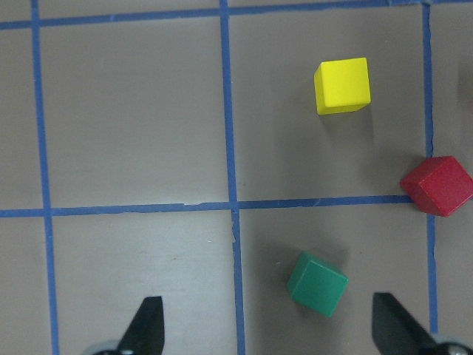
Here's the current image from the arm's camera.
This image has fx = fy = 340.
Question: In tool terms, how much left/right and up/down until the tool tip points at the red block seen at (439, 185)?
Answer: 20.3 centimetres right and 2.7 centimetres up, roughly.

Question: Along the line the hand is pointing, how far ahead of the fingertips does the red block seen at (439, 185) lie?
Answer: Still 21.5 centimetres.

